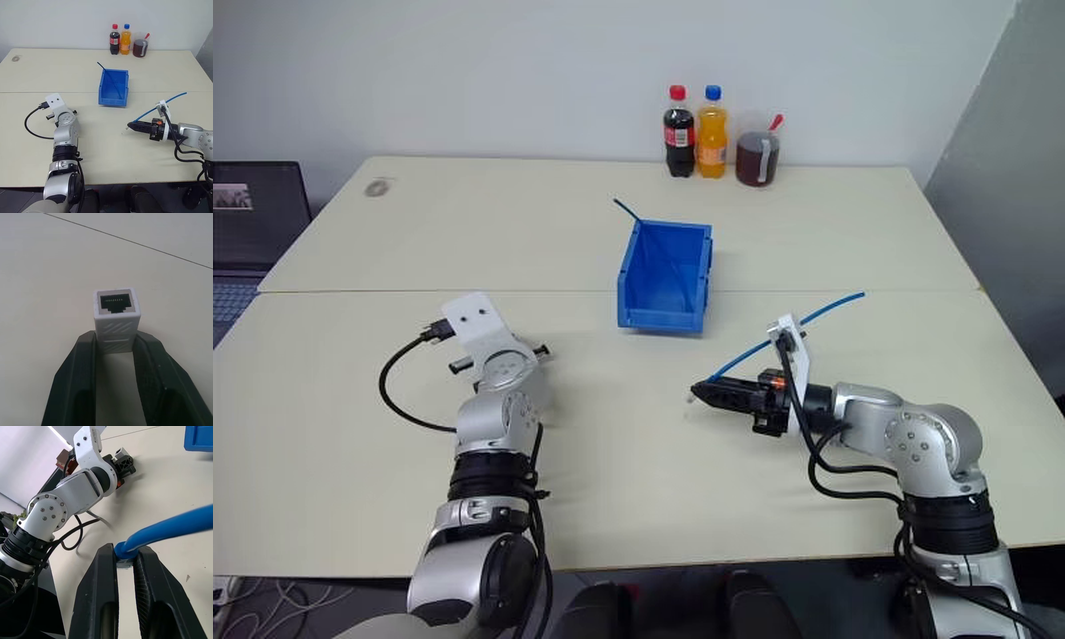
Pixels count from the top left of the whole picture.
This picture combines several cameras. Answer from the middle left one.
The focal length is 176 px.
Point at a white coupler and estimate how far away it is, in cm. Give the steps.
Pixel: (116, 319)
Opposite edges: (94, 323), (140, 318)
Apparent size = √((140 - 94)² + (323 - 318)²) = 46 px
True size ≈ 2.0 cm
Distance = focal length · true size / apparent size = 176 · 2.0 / 46 = 7.7 cm
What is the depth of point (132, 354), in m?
0.10
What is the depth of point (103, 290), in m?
0.08
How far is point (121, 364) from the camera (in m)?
0.10
